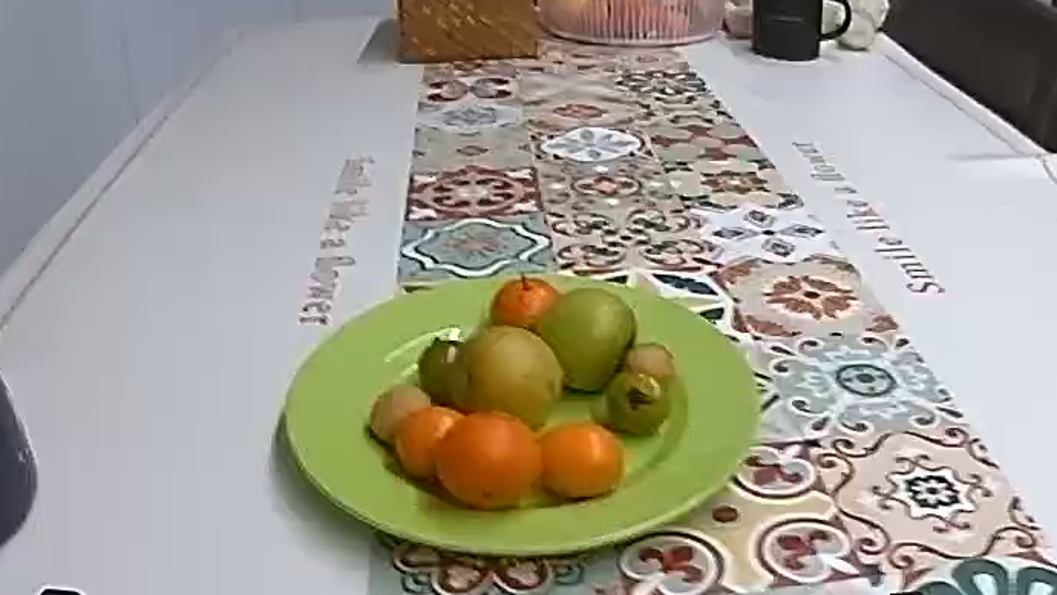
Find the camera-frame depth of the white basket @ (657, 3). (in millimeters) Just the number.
1051
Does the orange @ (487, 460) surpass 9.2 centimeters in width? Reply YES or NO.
NO.
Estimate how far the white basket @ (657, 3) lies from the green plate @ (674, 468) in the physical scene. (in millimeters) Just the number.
805
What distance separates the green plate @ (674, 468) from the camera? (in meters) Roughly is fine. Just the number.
0.39
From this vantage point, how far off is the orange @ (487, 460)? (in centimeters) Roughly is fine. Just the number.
37
